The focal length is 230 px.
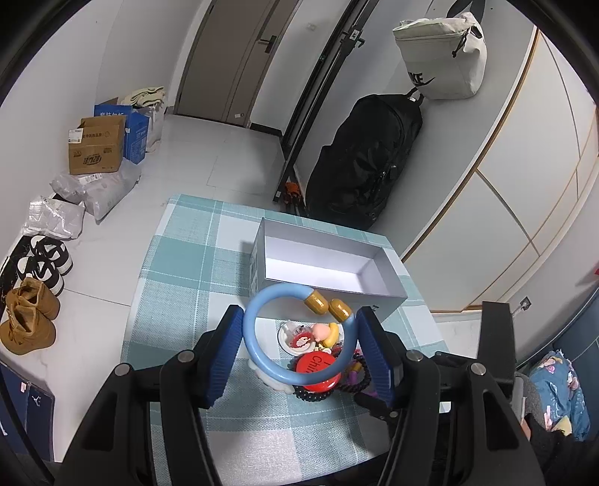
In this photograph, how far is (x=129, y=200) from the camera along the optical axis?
830 mm

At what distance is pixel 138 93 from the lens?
0.828m

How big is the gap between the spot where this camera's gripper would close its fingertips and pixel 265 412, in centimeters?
11.4

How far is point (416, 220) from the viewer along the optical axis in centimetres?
52.1

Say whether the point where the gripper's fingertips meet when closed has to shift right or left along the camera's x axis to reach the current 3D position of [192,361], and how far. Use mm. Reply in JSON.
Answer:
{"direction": "left", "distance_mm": 37}

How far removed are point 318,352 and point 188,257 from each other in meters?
0.185

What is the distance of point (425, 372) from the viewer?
62 millimetres

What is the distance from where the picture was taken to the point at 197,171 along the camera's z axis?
1.207 meters

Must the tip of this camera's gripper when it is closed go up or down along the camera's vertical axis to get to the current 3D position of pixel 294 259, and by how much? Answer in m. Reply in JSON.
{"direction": "up", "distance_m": 0.029}

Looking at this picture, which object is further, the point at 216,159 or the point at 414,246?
the point at 216,159

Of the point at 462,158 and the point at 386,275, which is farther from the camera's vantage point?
the point at 462,158

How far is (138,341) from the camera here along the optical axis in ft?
0.533

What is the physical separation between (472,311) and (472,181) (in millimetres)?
1093

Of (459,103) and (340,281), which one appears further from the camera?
(459,103)

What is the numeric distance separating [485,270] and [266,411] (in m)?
1.019

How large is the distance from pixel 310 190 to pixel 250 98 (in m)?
1.912

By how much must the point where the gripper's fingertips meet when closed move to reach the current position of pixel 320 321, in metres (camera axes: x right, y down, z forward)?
(0.026, 0.043, 0.133)

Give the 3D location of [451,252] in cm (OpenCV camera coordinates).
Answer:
(46.8, -0.7, 59.6)

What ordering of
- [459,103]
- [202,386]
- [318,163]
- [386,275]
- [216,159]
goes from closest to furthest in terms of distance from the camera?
[202,386]
[386,275]
[459,103]
[318,163]
[216,159]

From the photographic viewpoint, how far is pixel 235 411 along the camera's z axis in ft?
0.519

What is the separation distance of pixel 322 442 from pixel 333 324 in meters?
0.129

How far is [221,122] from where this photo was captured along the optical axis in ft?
6.802

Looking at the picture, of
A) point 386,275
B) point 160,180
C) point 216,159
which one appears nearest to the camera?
point 386,275

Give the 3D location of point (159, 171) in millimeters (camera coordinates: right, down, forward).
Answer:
(-788, -475, 1069)

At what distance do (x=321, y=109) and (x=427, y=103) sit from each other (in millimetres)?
885

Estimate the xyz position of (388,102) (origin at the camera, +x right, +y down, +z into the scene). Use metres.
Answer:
(0.232, -0.394, 0.466)

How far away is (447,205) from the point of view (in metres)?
0.454
